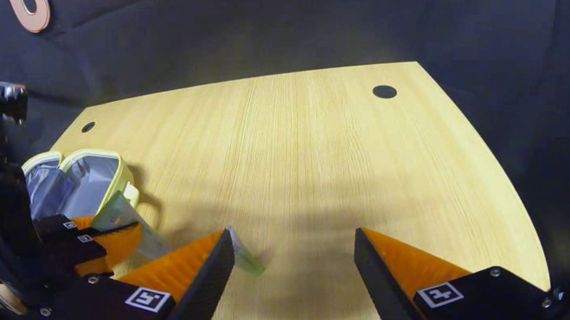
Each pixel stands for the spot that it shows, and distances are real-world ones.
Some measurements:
<question>how far away is the point at (392, 94) from the point at (305, 51)</question>
<answer>As the crow flies, the point at (305, 51) to the point at (392, 94) is 24.6 centimeters.</answer>
<question>Is it the case that the point at (446, 24) lies farther from the camera than the point at (292, 246)?</question>
<answer>yep</answer>
<question>What's the range from the camera to the point at (202, 125)?</question>
<answer>The point at (202, 125) sits 56.0 centimeters from the camera.</answer>
